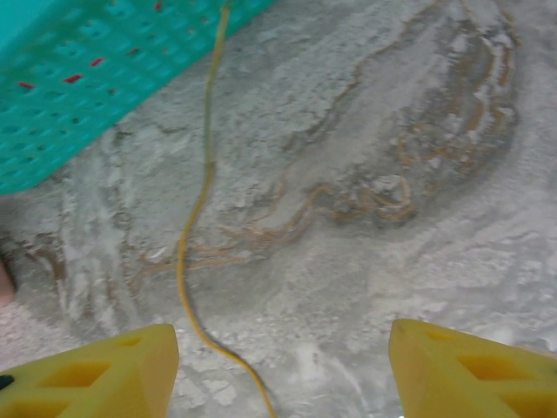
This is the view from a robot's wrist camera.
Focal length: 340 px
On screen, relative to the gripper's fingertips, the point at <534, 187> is higher.
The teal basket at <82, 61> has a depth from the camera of 11 cm.
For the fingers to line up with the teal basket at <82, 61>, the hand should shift 7 cm to the left.
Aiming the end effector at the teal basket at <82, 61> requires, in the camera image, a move up.
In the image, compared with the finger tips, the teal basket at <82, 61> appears higher.
